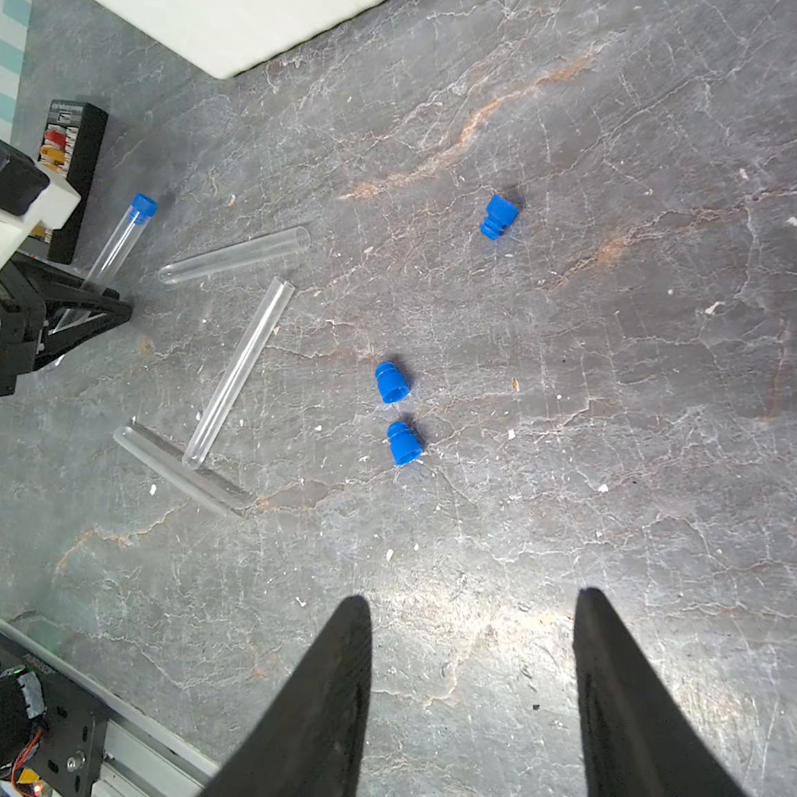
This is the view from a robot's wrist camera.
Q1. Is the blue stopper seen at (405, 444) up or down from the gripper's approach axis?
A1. down

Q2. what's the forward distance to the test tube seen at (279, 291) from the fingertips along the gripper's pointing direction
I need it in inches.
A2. 9.9 inches

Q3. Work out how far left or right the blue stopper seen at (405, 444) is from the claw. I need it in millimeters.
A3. left by 37 millimeters

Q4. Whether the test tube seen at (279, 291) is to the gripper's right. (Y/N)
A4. N

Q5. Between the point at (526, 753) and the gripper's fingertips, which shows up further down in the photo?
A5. the point at (526, 753)

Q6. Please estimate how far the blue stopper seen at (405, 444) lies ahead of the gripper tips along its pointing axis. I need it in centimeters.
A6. 15.9 centimeters

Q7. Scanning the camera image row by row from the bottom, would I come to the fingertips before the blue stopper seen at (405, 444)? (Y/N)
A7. Y

